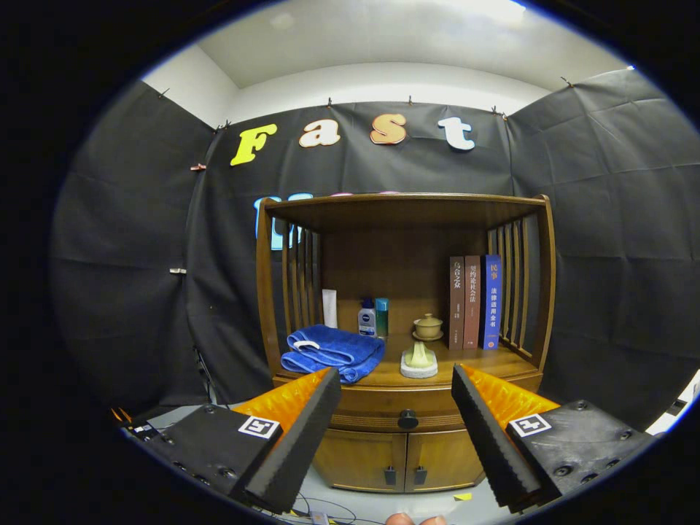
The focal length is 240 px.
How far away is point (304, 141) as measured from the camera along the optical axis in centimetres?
126.3

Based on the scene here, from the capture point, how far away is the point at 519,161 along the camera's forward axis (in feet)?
3.415

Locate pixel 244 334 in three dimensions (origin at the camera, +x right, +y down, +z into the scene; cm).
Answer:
(-59.9, 43.3, 117.4)

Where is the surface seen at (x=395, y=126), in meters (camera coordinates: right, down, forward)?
(0.229, -0.966, 1.231)

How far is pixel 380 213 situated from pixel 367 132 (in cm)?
106.7

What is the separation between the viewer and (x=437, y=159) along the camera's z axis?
1152 mm

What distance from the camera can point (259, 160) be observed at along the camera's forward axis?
4.068ft

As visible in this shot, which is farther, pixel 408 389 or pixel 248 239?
pixel 248 239

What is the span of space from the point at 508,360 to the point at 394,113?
1.638m

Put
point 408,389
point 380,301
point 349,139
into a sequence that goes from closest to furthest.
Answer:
point 408,389 < point 380,301 < point 349,139

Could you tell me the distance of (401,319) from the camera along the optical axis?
70.8cm

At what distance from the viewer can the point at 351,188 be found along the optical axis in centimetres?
117.4

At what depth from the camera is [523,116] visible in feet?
3.202

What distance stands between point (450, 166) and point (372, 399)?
1.288 metres

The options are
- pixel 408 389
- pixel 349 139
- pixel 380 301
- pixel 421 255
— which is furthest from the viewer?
pixel 349 139

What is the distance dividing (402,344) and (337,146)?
122.1 centimetres

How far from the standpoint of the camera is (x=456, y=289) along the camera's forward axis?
0.531 metres

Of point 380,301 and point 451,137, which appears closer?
point 380,301

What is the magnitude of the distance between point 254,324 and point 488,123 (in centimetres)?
206.6

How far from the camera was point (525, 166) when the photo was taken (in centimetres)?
99.3

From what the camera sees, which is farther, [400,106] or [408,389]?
[400,106]

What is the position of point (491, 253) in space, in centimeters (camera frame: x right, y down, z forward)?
(43.5, -3.7, 64.8)

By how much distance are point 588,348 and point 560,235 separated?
0.600 m
